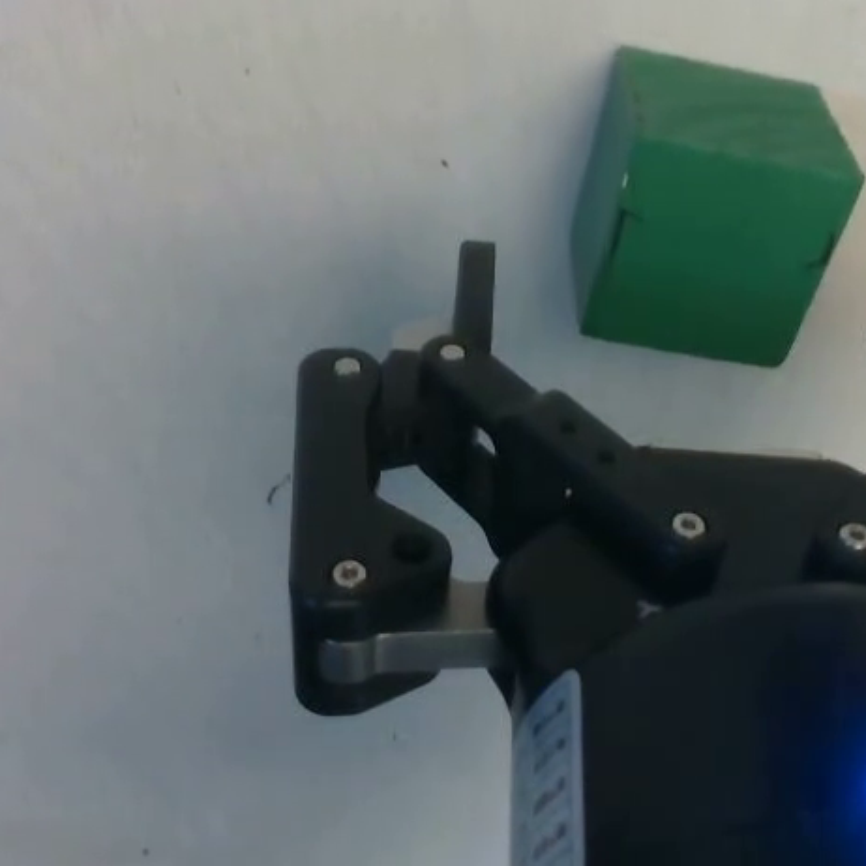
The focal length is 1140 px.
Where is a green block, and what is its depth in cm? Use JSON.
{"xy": [715, 207], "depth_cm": 23.7}
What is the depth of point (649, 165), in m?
0.231
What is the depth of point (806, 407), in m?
0.332
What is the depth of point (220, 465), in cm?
34.2
